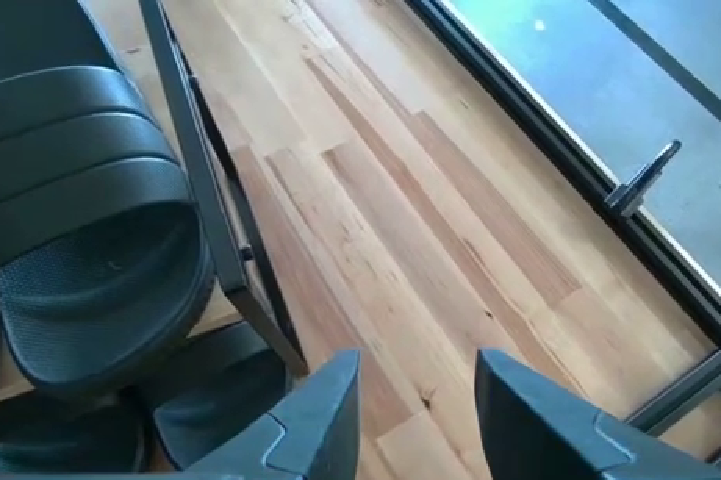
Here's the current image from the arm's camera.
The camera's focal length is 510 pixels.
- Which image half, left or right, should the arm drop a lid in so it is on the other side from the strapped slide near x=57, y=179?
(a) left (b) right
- (b)
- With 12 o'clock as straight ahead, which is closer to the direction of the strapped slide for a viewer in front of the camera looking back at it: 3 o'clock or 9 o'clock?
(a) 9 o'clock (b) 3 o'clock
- (b)
